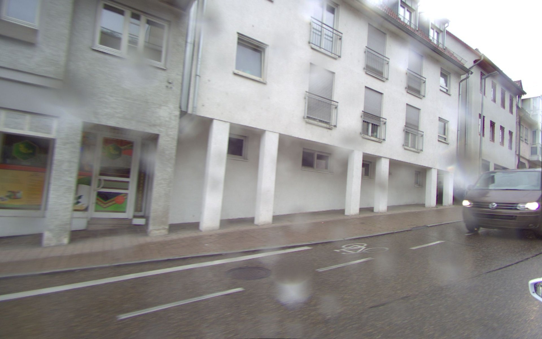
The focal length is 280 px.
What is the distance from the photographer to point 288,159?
38.8 feet

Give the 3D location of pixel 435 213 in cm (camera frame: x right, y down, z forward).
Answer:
(715, 176, 1223)

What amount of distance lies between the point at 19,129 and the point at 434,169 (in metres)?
17.2

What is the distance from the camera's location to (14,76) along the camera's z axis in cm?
587

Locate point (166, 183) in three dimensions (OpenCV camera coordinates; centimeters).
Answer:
(-293, 32, 763)

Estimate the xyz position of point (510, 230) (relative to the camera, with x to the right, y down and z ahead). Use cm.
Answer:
(692, 165, 809)

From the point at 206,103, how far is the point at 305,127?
3820 mm

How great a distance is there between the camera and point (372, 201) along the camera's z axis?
12.8 meters

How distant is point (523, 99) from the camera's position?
83.3 ft

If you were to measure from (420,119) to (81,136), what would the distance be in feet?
49.1

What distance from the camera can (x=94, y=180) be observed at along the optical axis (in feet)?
27.8

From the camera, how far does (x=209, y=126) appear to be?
27.7 ft

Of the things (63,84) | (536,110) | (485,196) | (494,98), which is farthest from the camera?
(536,110)

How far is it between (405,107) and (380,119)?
2.25m

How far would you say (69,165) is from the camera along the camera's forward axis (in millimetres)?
6501

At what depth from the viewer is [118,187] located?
8773 millimetres

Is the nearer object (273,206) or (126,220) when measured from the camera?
(126,220)

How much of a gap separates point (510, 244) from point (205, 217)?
342 inches

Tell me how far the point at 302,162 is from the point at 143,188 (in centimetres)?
657

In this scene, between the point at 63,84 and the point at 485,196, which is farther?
the point at 485,196

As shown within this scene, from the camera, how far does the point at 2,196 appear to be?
24.2 ft

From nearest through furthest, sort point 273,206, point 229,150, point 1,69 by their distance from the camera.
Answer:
point 1,69
point 273,206
point 229,150

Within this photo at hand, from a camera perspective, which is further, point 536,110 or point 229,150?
point 536,110
